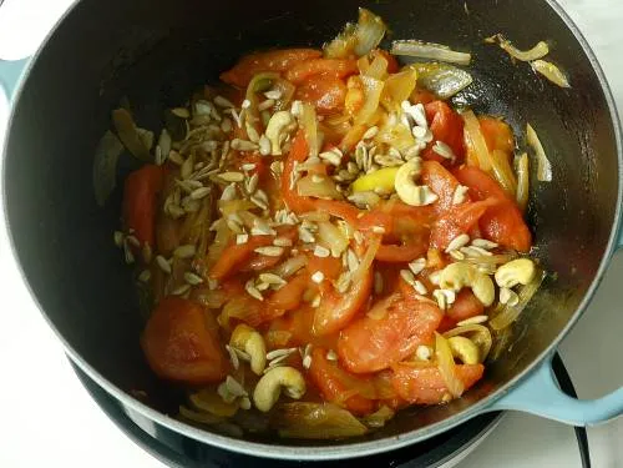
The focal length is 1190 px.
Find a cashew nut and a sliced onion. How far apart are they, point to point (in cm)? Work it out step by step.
Cashew nut: at (277, 385), depth ≈ 56.1 cm
Sliced onion: at (317, 421), depth ≈ 55.9 cm
Difference across the image ≈ 2.5 cm
Depth difference = 56.1 − 55.9 = 0.2 cm
Total distance = √(difference across the image² + depth difference²) = √(2.5² + 0.2²) = 2.5 cm
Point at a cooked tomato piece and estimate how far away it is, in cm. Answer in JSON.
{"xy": [388, 333], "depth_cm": 57.9}
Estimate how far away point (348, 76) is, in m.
0.647
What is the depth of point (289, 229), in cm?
61.4
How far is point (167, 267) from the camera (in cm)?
61.1
